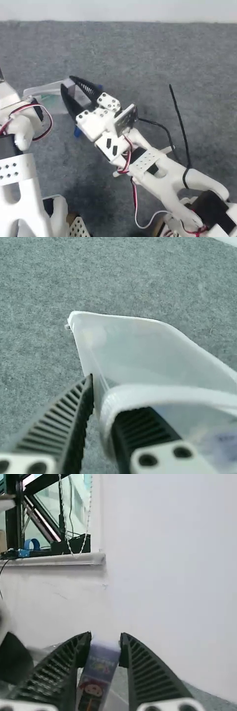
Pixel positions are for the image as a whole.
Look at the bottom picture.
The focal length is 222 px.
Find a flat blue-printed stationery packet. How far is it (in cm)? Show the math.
Location: (97, 666)
Edges: (82, 672), (111, 681)
Span in pixels = √((111 - 82)² + (681 - 672)²) = 30 px
True span ≈ 1.7 cm
Distance = focal length · true span / span in pixels = 222 · 1.7 / 30 = 12.6 cm
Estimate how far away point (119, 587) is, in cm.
54.0
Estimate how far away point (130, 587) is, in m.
0.516
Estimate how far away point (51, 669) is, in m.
0.092
